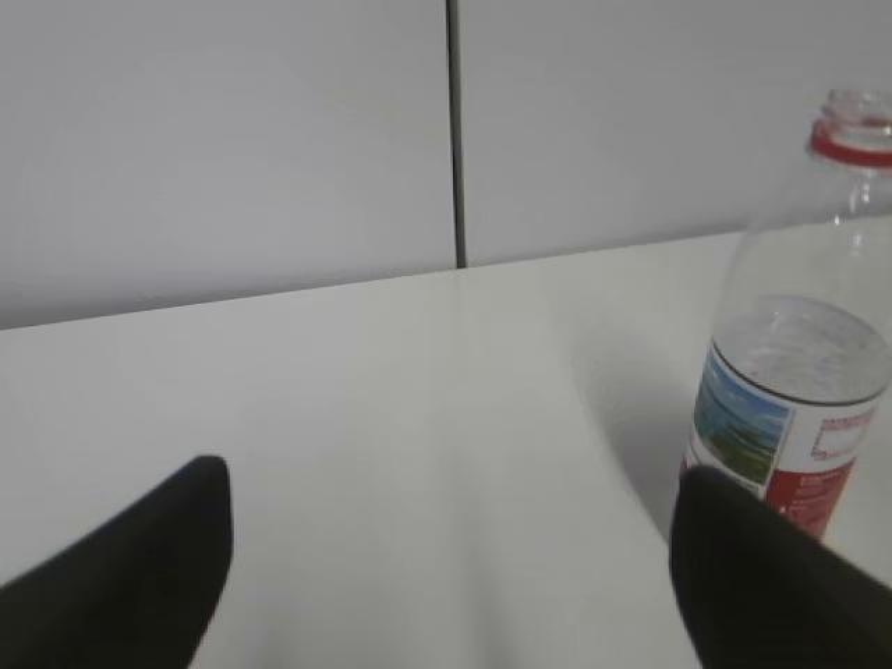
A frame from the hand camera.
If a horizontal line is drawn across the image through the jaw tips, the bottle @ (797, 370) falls above it.
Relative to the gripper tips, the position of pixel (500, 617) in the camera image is lower.
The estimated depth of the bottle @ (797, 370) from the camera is 24.1 centimeters.
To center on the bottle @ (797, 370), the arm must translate right.
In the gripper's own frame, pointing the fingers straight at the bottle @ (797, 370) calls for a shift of 12.0 centimeters to the right and 3.3 centimeters down.
